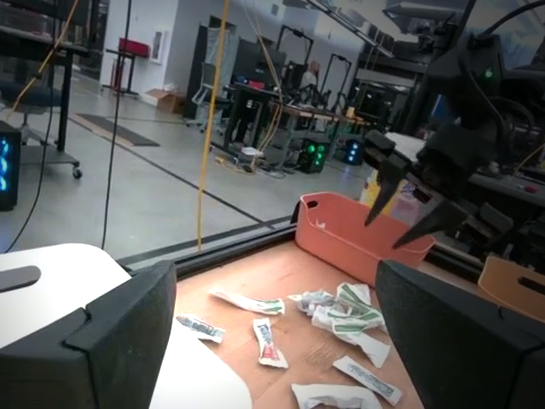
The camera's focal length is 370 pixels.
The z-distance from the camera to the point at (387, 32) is 4.7 m.
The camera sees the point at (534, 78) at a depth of 0.4 m.
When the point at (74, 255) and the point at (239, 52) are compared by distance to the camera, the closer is the point at (74, 255).
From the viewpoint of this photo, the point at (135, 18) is 5.0 m away.
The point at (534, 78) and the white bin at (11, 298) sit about 0.5 m from each other.
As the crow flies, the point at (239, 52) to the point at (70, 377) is 4.7 m.
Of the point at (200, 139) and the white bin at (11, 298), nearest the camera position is the white bin at (11, 298).
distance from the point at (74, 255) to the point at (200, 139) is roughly 5.0 m
